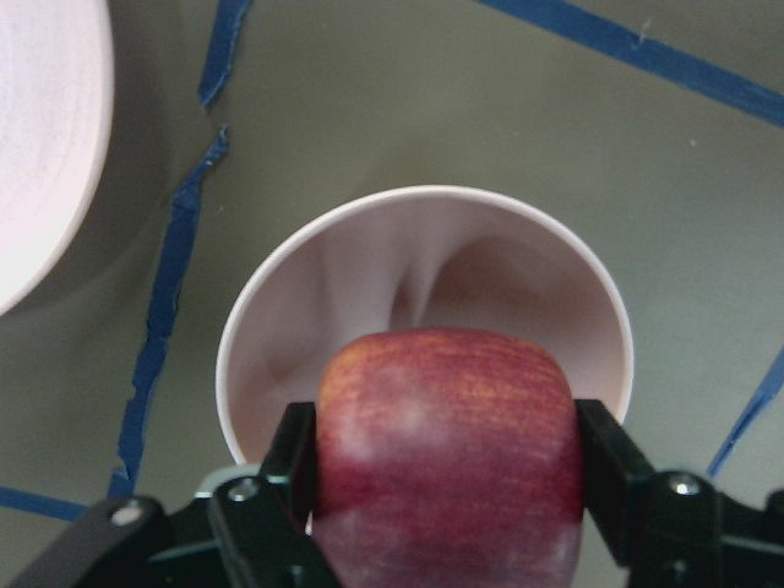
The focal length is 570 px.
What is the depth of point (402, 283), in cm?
20.9
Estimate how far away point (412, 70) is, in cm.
18.4
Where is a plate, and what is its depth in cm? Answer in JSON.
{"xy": [55, 42], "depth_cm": 16.4}
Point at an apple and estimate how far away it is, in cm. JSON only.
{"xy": [450, 458], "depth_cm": 12.7}
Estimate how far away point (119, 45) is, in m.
0.175
